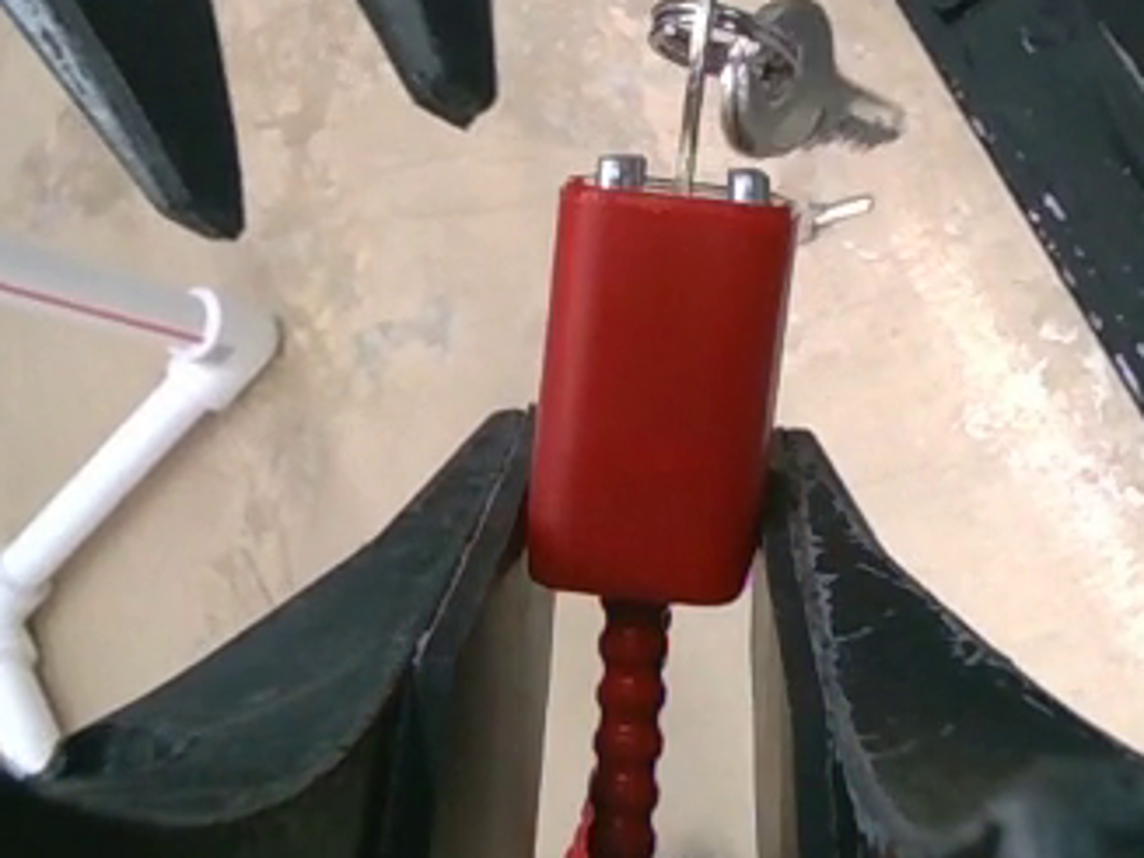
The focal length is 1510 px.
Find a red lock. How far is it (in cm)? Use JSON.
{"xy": [676, 253], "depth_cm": 11.0}
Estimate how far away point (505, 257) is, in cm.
66.3
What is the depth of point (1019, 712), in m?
0.080
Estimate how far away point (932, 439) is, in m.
0.556
